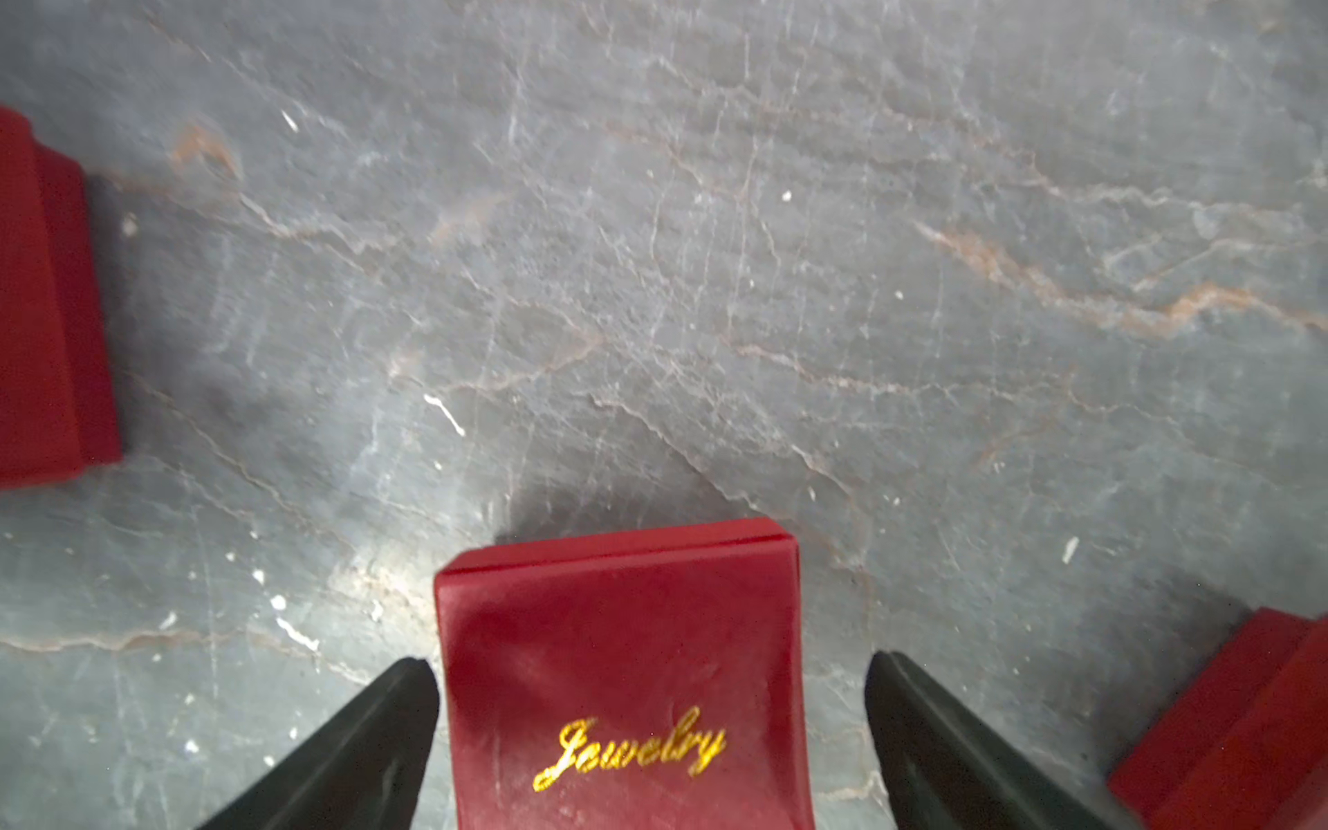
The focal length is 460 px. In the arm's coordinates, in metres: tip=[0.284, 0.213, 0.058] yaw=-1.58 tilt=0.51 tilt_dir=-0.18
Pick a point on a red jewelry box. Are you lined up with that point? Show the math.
Red jewelry box: pixel (624, 644)
Where the gripper would land: (649, 656)
Error right in the picture ≈ -0.005 m
Error up in the picture ≈ 0.003 m
Picture right, in the arm's axes = (cos(yaw), sin(yaw)) = (cos(-1.58), sin(-1.58)) = (-0.009, -1.000)
Picture up, in the arm's axes = (-sin(yaw), cos(yaw)) = (1.000, -0.009)
Move = error right × picture right + error up × picture up = -0.005 × (-0.009, -1.000) + 0.003 × (1.000, -0.009) = (0.003, 0.005) m
Goal = tip + move = (0.284, 0.213) + (0.003, 0.005) = (0.287, 0.218) m
Length of the move = √(0.003² + 0.005²) = 0.006 m
Lined up (within 0.02 m)? 0.006 < 0.02, so yes
